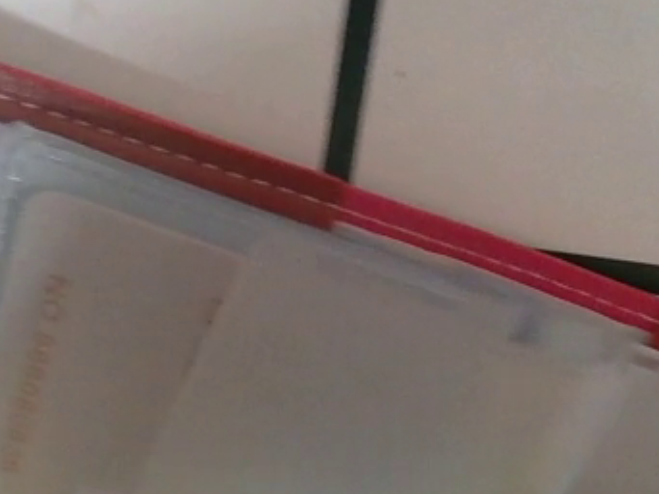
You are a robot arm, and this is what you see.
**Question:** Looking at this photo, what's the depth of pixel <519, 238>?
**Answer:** 3.8 in, roughly.

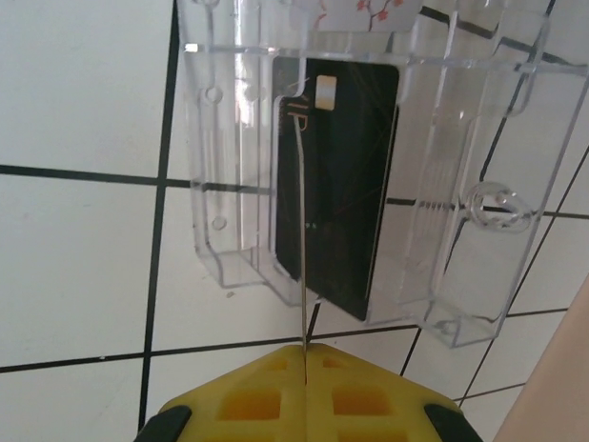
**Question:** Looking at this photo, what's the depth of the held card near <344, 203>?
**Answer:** 5.4 in, roughly.

